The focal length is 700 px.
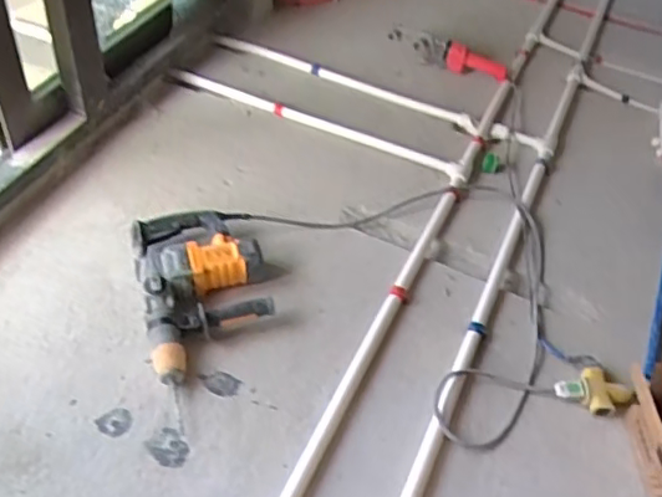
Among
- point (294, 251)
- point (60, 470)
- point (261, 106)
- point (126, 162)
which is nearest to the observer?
point (60, 470)

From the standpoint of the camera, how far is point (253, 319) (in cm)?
126.6

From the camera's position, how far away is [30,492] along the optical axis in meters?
1.055

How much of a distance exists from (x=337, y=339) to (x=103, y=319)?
0.437 m

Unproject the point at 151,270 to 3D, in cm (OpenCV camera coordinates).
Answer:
(-34.1, 4.1, 131.8)

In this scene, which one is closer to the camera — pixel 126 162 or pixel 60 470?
pixel 60 470

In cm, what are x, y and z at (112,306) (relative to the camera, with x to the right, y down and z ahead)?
(-41.4, 11.0, 131.9)

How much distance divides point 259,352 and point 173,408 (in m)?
0.178

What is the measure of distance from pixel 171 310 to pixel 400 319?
1.384 ft

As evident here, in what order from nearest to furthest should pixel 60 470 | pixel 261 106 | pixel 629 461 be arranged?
pixel 60 470, pixel 629 461, pixel 261 106

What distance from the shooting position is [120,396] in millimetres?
1172

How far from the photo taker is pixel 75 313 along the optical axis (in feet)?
4.259

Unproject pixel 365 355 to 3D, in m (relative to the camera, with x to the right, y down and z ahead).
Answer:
(0.061, 0.192, 1.240)

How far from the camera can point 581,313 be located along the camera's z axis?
1.394m

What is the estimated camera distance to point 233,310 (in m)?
1.273

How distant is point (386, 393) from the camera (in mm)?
1213

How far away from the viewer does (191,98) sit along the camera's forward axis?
70.95 inches

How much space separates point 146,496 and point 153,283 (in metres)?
0.368

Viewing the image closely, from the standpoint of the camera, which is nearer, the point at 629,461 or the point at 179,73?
the point at 629,461

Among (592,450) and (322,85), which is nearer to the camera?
(592,450)

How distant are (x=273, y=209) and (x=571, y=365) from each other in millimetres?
704

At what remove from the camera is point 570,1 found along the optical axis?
7.374ft

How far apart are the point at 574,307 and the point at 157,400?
0.828 m
